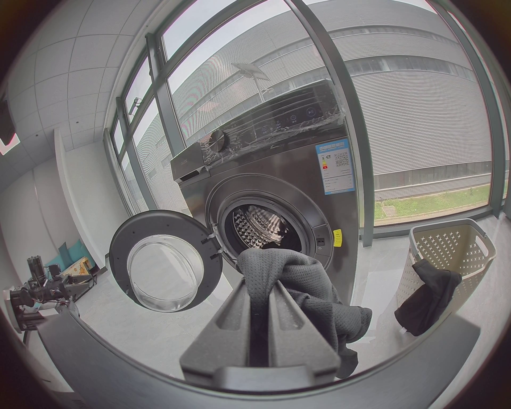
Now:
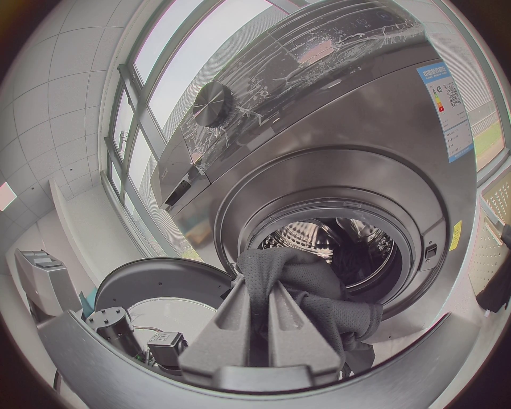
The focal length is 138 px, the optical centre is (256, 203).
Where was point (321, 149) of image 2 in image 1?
[259, 175]
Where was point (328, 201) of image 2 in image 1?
[261, 198]
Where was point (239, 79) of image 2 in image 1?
[232, 134]
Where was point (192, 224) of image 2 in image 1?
[192, 194]
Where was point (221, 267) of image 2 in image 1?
[204, 224]
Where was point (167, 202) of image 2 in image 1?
[181, 178]
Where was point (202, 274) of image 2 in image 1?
[193, 225]
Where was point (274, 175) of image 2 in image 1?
[240, 180]
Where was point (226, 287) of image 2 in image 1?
[205, 236]
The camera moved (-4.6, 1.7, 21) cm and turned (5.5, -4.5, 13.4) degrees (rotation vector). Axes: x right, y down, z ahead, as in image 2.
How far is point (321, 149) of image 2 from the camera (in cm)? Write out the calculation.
In image 1: (259, 175)
Lens distortion: too large to triangulate
Depth ≈ 13.2 cm
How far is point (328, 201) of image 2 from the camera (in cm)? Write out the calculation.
In image 1: (261, 198)
Lens distortion: too large to triangulate
Depth ≈ 15.8 cm
